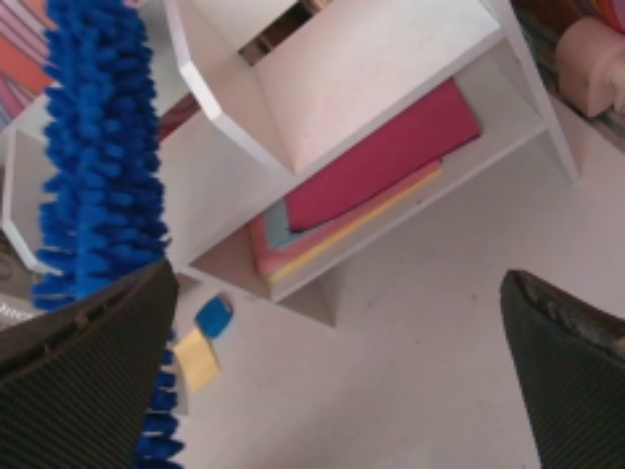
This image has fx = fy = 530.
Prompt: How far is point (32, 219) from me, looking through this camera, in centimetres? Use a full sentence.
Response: The distance from the camera to point (32, 219) comes out to 42.4 cm.

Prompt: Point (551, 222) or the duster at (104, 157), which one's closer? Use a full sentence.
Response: From the camera's viewpoint, the closer of the duster at (104, 157) and point (551, 222) is the duster at (104, 157).

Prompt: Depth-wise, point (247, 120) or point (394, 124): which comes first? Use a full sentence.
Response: When point (247, 120) and point (394, 124) are compared by distance to the camera, the closer is point (247, 120).

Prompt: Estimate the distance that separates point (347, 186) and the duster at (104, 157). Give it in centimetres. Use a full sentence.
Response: The 3D distance between point (347, 186) and the duster at (104, 157) comes to 26.2 cm.

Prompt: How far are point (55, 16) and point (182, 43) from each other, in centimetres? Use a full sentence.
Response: Taking depth into account, point (55, 16) and point (182, 43) are 7.7 cm apart.

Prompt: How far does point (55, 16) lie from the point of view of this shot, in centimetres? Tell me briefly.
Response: The scene depth at point (55, 16) is 33.7 cm.

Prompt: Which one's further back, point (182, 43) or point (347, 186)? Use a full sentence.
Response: Ranking point (182, 43) and point (347, 186) by depth, the farther comes out as point (347, 186).

